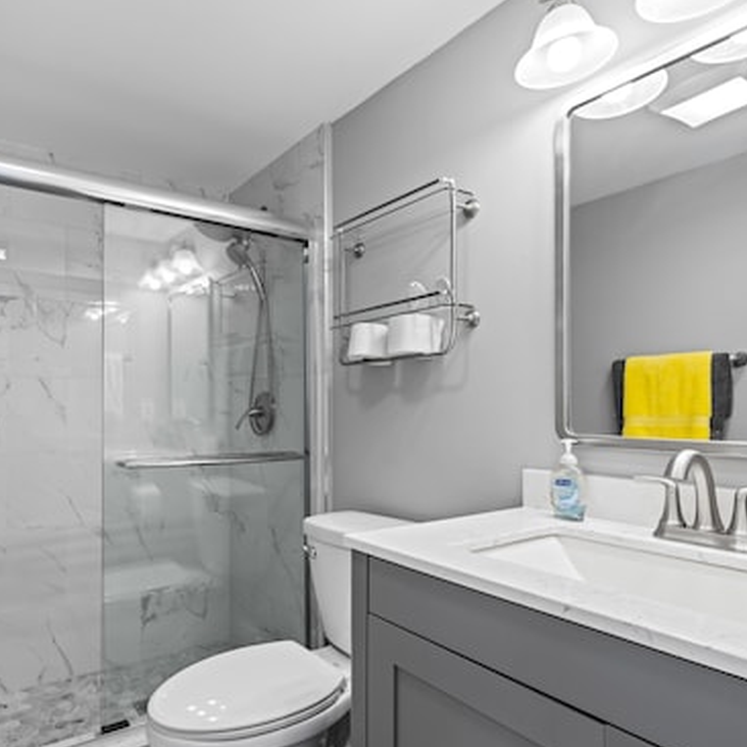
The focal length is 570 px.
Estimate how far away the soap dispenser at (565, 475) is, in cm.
118.7
